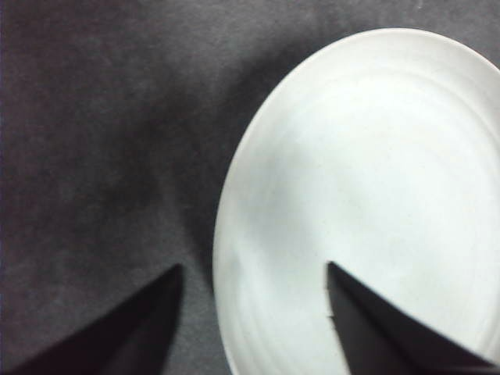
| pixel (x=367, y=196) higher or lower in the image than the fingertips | higher |
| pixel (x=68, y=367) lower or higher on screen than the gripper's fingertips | lower |
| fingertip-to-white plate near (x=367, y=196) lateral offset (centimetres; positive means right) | +5.9 |
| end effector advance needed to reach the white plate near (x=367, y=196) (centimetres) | 7.1 |
